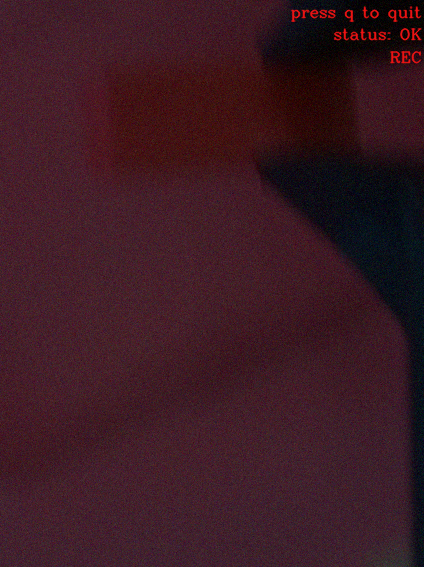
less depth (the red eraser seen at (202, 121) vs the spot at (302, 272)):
The red eraser seen at (202, 121).
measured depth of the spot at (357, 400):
171 mm.
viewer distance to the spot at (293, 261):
164 mm.
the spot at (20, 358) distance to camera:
169 mm.
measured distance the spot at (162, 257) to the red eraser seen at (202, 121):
73 mm.
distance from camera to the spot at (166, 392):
171 mm.
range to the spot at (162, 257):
163 mm.
